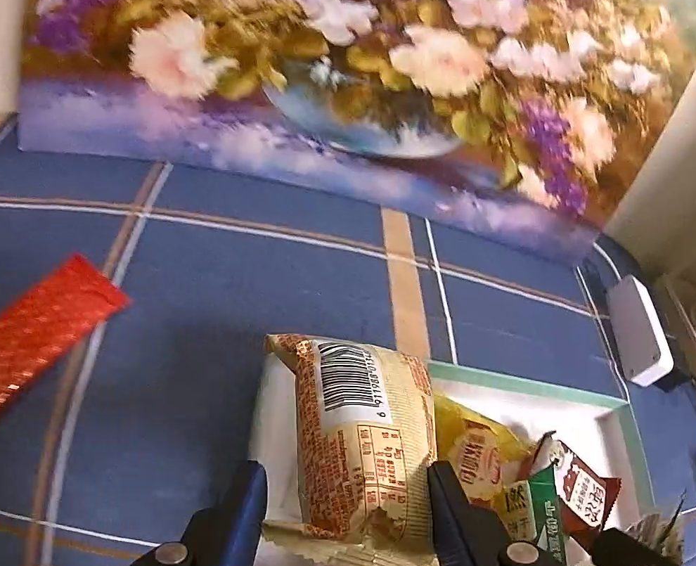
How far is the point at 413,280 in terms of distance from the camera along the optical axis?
34.0cm

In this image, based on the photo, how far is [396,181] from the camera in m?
0.38

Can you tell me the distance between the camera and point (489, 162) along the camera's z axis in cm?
36.9

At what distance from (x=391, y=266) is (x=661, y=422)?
0.32 metres

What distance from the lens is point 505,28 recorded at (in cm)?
29.2

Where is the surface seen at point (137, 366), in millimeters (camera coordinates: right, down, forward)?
(-120, 44, 222)

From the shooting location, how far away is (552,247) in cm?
42.8

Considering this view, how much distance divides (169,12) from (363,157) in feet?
0.67

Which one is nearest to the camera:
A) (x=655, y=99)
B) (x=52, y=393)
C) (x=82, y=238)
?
(x=52, y=393)

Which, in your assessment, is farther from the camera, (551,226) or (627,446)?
(551,226)

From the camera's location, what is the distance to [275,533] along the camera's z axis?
109 mm

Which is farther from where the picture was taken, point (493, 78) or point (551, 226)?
point (551, 226)

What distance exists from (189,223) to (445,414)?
0.22 metres

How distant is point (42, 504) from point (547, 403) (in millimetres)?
333

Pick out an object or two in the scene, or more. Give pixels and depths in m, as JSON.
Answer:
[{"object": "barcode", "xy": [346, 377], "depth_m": 0.137}, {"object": "white tray", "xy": [621, 434], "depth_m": 0.289}, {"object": "red wafer packet", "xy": [34, 346], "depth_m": 0.198}, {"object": "flower painting", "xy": [344, 41], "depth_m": 0.299}]

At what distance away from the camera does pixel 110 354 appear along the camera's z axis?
0.22 meters

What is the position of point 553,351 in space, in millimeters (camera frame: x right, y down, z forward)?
(181, 54, 346)

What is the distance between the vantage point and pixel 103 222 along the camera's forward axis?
11.16 inches
